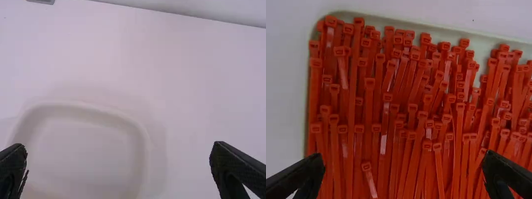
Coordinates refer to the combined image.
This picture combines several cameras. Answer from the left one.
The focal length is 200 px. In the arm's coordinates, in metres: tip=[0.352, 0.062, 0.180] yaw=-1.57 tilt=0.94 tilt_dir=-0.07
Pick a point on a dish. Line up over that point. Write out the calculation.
Dish: pixel (83, 144)
Where the gripper would land: (106, 174)
Error right in the picture ≈ -0.035 m
Error up in the picture ≈ 0.041 m
Picture right, in the arm's axes = (cos(yaw), sin(yaw)) = (cos(-1.57), sin(-1.57)) = (0.001, -1.000)
Picture up, in the arm's axes = (-sin(yaw), cos(yaw)) = (1.000, 0.001)
Move = error right · picture right + error up · picture up = -0.035 · (0.001, -1.000) + 0.041 · (1.000, 0.001) = (0.041, 0.035) m
Target = tip + move = (0.352, 0.062) + (0.041, 0.035) = (0.393, 0.097) m
Length of the move = √(0.041² + 0.035²) = 0.054 m
Lined up before moving (within 0.02 m)? 0.054 ≥ 0.02, so no
